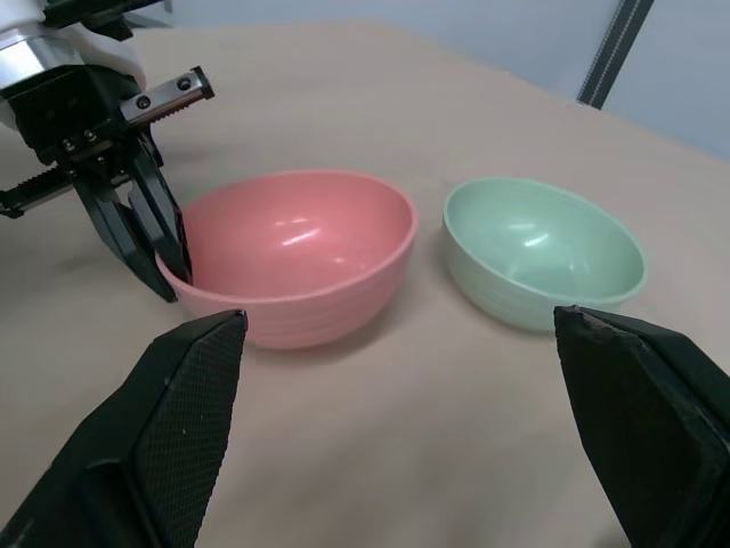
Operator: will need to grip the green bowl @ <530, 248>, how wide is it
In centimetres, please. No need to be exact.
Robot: Close to 11 cm.
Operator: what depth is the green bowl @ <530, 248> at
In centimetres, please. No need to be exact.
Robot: Looks like 32 cm.
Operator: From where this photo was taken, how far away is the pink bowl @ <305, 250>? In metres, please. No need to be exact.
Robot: Maybe 0.29 m.
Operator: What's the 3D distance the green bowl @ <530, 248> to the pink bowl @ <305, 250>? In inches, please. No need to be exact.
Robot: Looks like 6 in.
